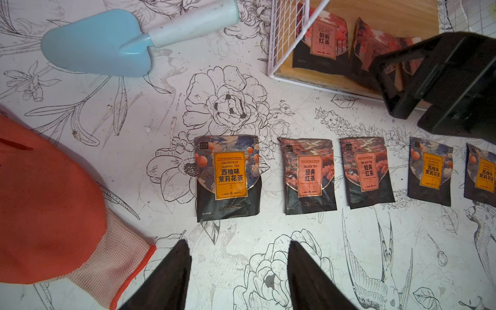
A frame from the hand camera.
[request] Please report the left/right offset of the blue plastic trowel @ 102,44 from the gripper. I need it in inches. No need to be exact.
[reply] 6 in left
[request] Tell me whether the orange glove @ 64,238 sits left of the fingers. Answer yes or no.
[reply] Yes
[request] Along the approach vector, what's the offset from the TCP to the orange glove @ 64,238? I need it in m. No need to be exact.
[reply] 0.05 m
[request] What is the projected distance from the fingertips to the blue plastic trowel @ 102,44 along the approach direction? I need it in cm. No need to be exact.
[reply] 15 cm
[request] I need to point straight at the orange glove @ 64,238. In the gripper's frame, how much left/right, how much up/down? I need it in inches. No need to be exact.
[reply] 6 in left / 2 in down
